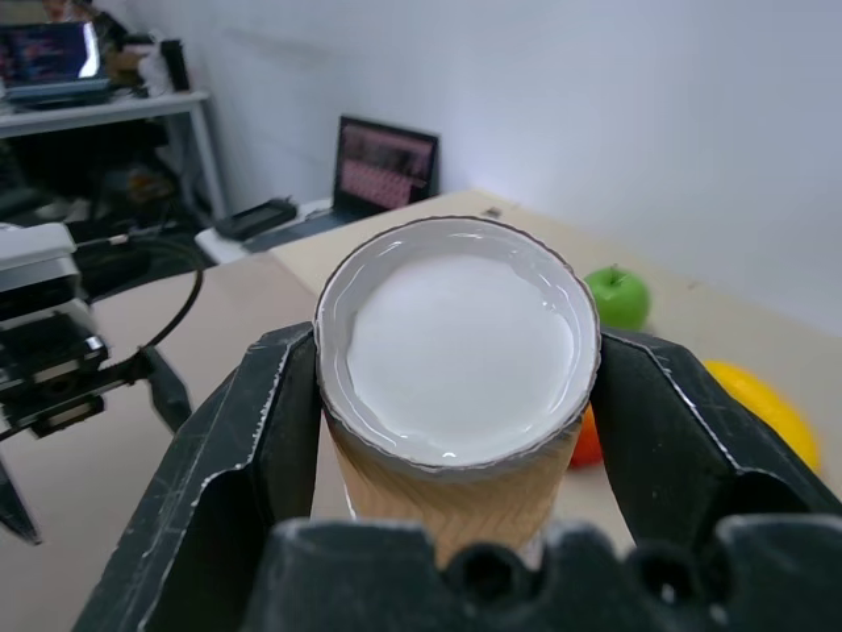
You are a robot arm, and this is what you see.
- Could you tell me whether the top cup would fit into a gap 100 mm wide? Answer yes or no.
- yes
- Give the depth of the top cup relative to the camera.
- about 98 mm
